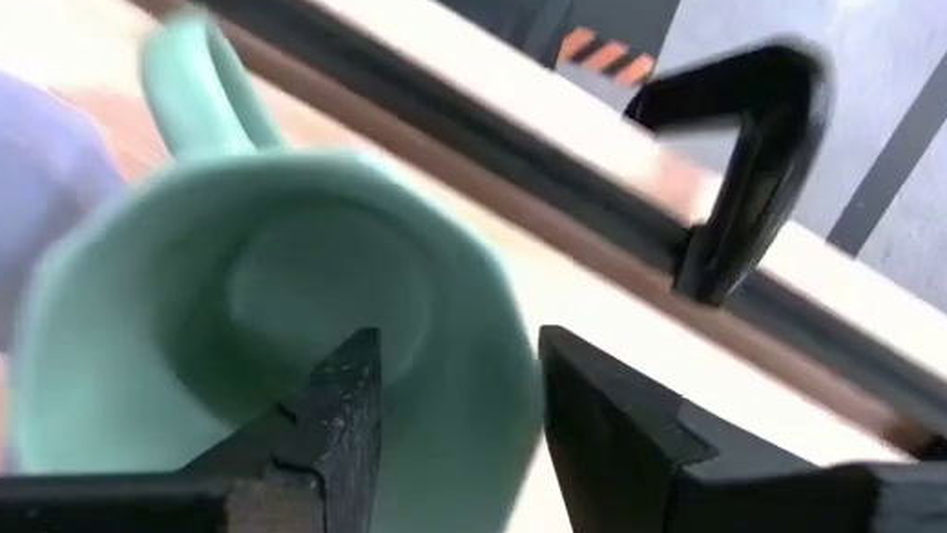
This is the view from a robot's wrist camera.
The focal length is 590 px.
Compared with the jaws, the handle at pixel (197,121) is off to the left.
Along where the gripper points, the separation between its tips and the handle at pixel (197,121) is 1.5 centimetres.
